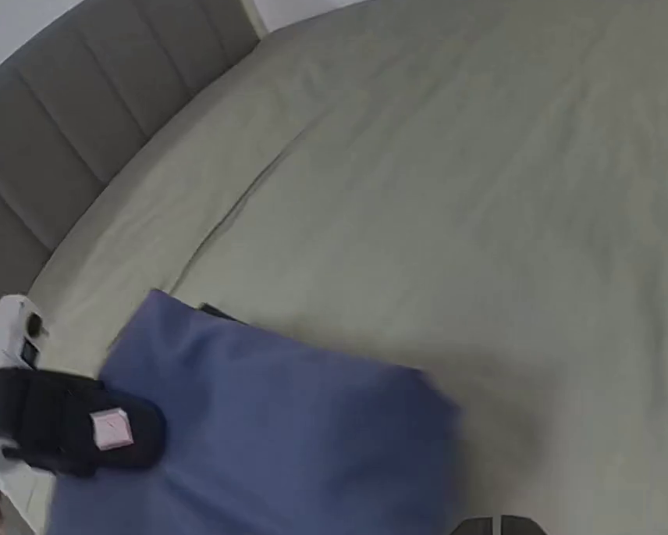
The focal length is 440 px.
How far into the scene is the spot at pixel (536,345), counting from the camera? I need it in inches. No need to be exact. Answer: 9
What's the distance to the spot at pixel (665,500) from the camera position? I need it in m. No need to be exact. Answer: 0.14
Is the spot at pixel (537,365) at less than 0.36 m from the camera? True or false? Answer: True
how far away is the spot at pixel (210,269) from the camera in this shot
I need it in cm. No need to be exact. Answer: 42
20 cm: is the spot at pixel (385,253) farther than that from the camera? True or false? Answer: True
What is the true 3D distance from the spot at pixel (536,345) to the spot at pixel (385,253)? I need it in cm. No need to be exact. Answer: 14
